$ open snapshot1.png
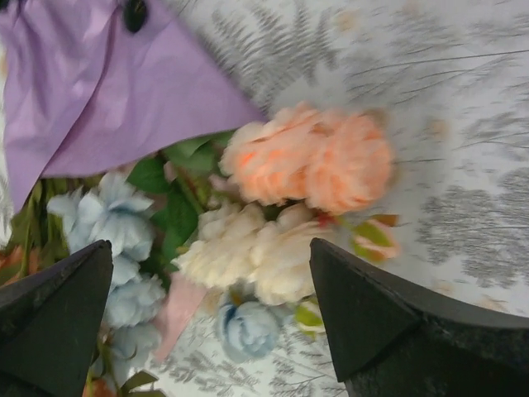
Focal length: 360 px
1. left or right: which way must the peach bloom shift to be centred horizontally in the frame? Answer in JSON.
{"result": "left"}
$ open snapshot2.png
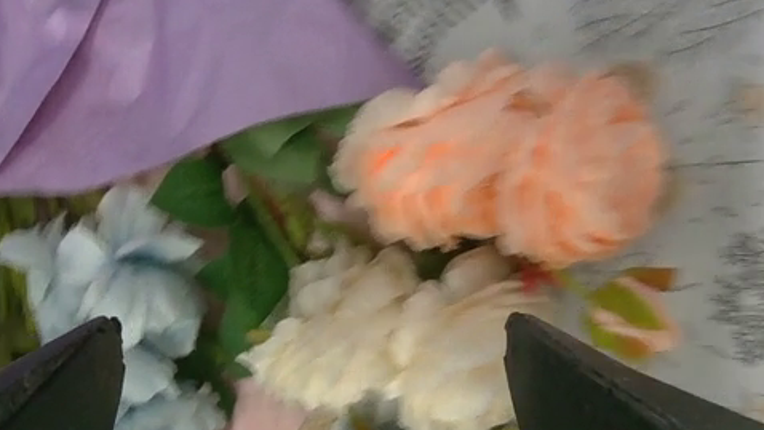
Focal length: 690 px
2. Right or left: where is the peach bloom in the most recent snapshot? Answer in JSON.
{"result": "right"}
